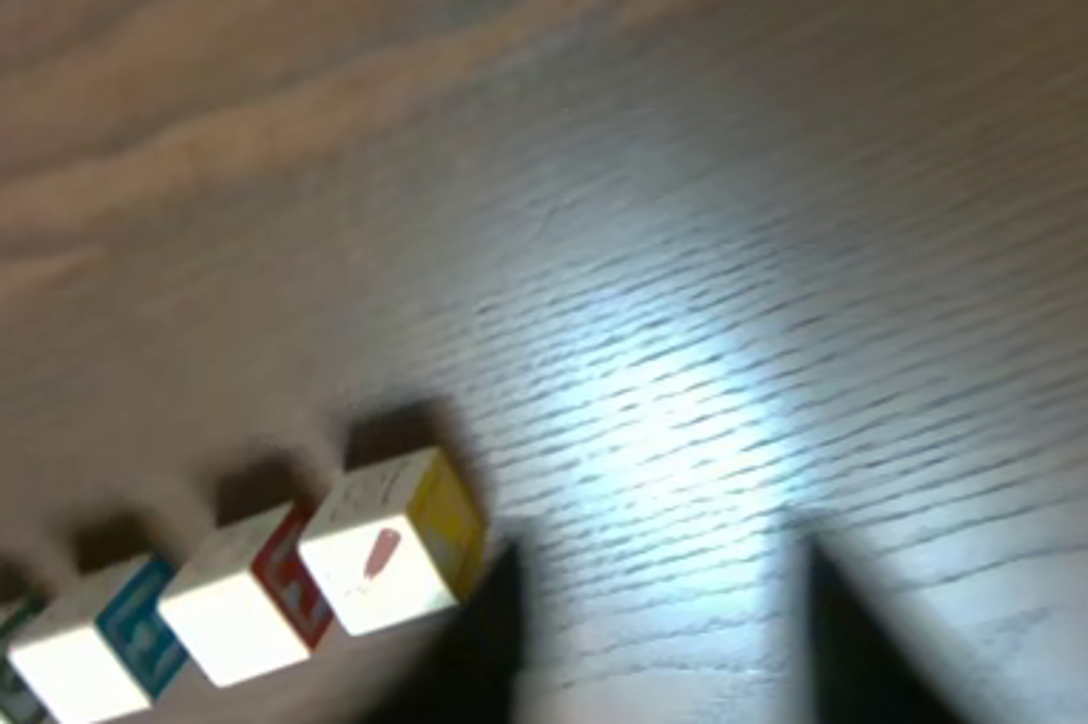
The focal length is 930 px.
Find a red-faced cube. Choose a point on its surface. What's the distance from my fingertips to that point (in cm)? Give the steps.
Where the fingertips would meet: at (643, 590), depth: about 9.5 cm
Red-faced cube: at (245, 611), depth: about 22.8 cm
Forward = object depth - fingertip depth = 22.8 - 9.5 = 13.3 cm
Right of the fingertips: about -9.9 cm
Down from the fingertips: about 5.5 cm
Total distance = sqrt(forward^2 + right^2 + down^2) = sqrt(13.3^2 + (-9.9)^2 + 5.5^2) = 17.5 cm
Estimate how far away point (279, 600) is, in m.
0.229
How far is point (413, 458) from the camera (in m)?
0.238
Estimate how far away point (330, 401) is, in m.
0.239
